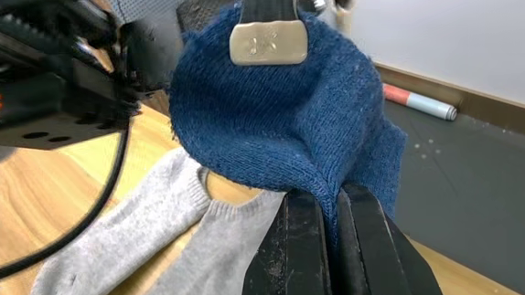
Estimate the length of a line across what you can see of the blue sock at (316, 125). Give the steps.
Physical size: about 8.1 cm
Opposite edges: (186, 46), (398, 175)
Size in the image = sqrt((398 - 186)^2 + (175 - 46)^2) = 248 px
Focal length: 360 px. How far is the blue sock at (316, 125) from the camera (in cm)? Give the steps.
Depth = focal length * physical size / size in the image = 360 * 8.1 / 248 = 11.8 cm
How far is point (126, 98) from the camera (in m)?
0.11
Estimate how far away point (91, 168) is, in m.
0.41
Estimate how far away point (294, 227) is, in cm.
7.3
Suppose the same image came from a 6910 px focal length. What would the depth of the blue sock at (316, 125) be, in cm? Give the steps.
Depth = focal length * physical size / size in the image = 6910 * 8.1 / 248 = 225.7 cm
